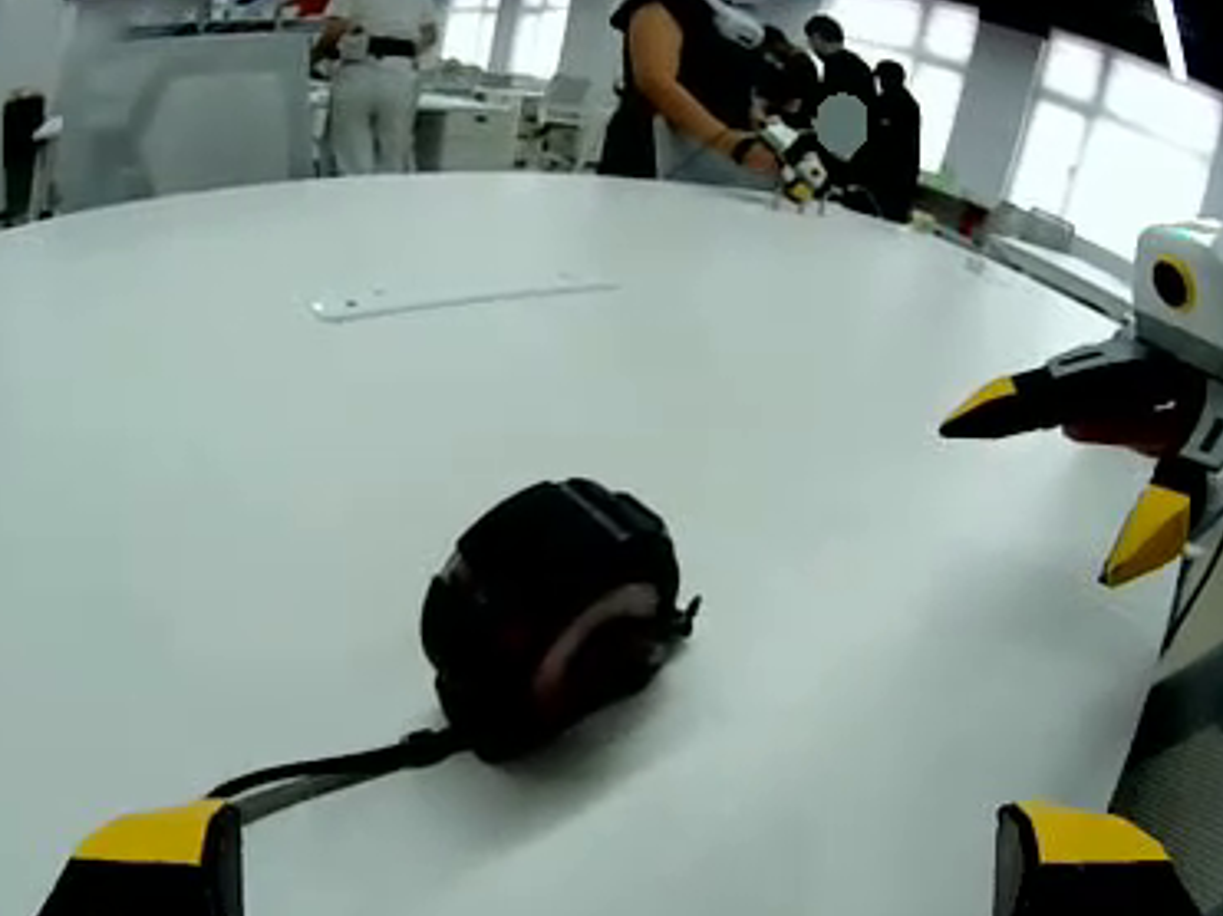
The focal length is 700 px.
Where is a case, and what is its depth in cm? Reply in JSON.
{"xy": [555, 614], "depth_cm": 19.1}
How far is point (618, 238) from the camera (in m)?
0.872
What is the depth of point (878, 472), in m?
0.458
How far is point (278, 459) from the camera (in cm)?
33.1
